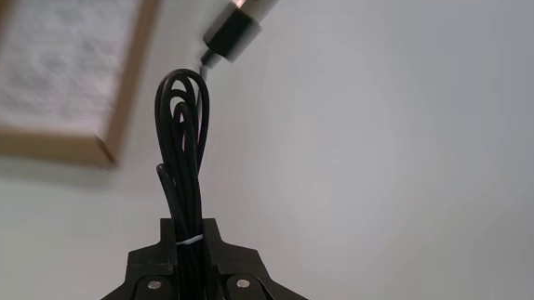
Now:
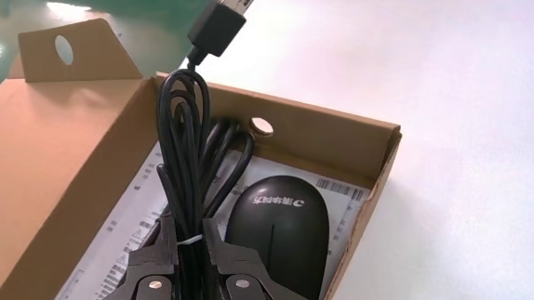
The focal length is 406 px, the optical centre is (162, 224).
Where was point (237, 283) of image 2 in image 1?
on the gripper
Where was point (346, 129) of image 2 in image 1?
out of view
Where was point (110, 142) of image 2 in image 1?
out of view
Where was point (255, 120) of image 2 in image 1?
out of view
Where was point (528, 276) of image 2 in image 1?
out of view
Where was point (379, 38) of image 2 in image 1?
out of view
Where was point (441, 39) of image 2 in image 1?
out of view
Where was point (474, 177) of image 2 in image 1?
out of view
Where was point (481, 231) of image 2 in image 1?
out of view
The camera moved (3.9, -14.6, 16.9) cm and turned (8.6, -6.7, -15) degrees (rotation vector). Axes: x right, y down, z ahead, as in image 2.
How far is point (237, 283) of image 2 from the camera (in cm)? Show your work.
Match in image 1: it moves with the camera, so can't triangulate
Estimated depth ~ 12.0 cm
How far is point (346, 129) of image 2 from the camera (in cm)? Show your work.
Match in image 1: out of view, so can't triangulate
Estimated depth ~ 23.9 cm
